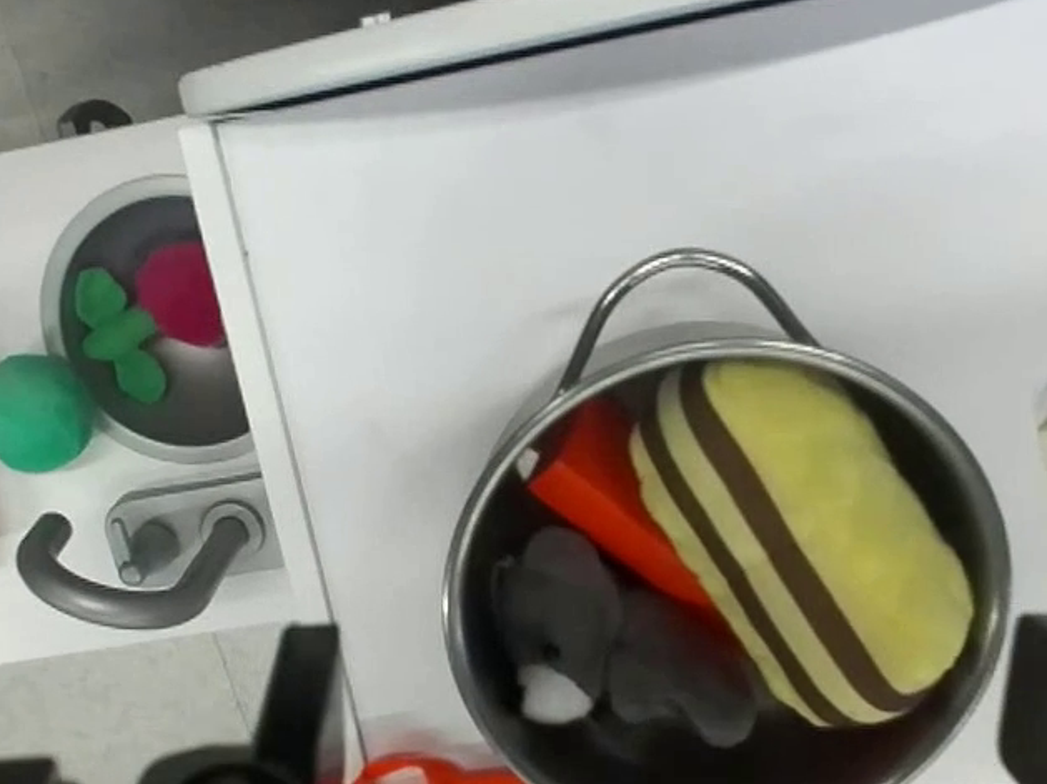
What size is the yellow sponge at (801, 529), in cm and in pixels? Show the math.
Real size ≈ 8.4 cm
Opposite edges: (690, 367), (918, 699)
Apparent size = √((918 − 690)² + (699 − 367)²) = 403 px
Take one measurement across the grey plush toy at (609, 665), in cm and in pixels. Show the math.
Real size ≈ 6.7 cm
Opposite edges: (495, 585), (725, 747)
Apparent size = √((725 − 495)² + (747 − 585)²) = 281 px
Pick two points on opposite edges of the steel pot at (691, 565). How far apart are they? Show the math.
Real size ≈ 12.2 cm
Opposite edges: (510, 428), (937, 752)
Apparent size = √((937 − 510)² + (752 − 428)²) = 536 px
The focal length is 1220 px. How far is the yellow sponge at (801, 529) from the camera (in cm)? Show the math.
Distance from the camera = focal length × real size / apparent size = 1220 × 8.4 / 403 = 25.4 cm
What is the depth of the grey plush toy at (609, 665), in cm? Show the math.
Distance from the camera = focal length × real size / apparent size = 1220 × 6.7 / 281 = 29.1 cm
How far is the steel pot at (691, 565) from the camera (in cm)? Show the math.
Distance from the camera = focal length × real size / apparent size = 1220 × 12.2 / 536 = 27.8 cm
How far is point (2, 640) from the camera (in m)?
0.753
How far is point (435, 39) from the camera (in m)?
0.249
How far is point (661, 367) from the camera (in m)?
0.276
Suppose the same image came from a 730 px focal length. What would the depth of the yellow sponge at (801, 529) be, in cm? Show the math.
Distance from the camera = focal length × real size / apparent size = 730 × 8.4 / 403 = 15.2 cm
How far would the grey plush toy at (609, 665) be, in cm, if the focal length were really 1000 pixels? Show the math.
Distance from the camera = focal length × real size / apparent size = 1000 × 6.7 / 281 = 23.8 cm
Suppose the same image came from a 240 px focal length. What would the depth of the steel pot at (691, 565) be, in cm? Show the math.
Distance from the camera = focal length × real size / apparent size = 240 × 12.2 / 536 = 5.5 cm
